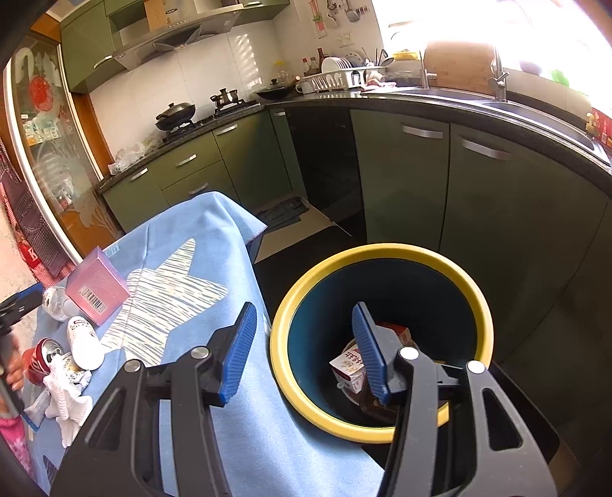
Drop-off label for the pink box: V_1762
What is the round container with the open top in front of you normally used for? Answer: Holding trash
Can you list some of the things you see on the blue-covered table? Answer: Cans, a pink box, a crumpled white cloth or tissue
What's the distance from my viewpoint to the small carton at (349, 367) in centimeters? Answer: 27.4
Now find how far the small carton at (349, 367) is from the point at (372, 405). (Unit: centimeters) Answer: 6.8
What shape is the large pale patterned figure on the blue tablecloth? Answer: A star
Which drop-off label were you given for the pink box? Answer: The drop-off label for the pink box is V_1762.
